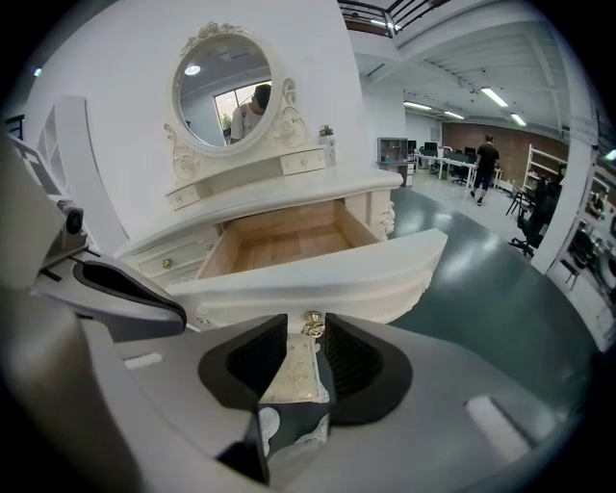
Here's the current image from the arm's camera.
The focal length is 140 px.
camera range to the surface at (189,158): 51.1 centimetres.
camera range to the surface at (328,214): 41.8 centimetres.
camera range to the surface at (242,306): 16.4 centimetres.
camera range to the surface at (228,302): 16.1 centimetres.
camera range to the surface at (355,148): 60.9 centimetres.
